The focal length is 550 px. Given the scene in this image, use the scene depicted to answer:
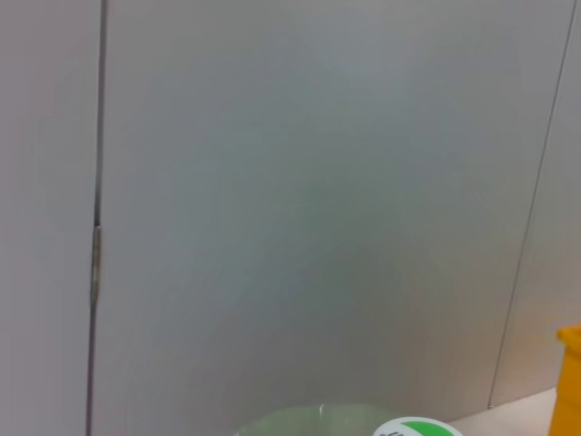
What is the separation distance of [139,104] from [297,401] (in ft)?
0.840

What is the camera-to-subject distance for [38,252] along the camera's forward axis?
1.011ft

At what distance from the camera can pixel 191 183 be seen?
341 mm

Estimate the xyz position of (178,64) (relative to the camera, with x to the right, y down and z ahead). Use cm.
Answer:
(-6.1, -8.9, 31.8)

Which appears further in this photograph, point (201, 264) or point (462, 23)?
point (462, 23)

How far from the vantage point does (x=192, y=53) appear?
320 mm

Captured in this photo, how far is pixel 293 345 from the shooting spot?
1.362 ft

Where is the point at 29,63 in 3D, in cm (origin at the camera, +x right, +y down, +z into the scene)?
(-12.9, -7.9, 28.2)

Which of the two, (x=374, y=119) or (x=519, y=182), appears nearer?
(x=374, y=119)

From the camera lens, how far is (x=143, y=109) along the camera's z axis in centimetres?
31.5

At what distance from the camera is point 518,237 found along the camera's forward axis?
520 millimetres

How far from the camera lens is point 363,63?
0.377m

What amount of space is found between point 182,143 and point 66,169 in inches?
2.60

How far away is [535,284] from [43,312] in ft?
1.494

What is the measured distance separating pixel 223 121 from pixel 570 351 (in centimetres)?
35.3

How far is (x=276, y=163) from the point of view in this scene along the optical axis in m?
0.366

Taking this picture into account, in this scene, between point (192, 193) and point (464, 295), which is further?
point (464, 295)

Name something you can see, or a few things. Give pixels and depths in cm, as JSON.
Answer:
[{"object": "grey panelled wall", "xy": [291, 181], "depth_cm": 37.5}]
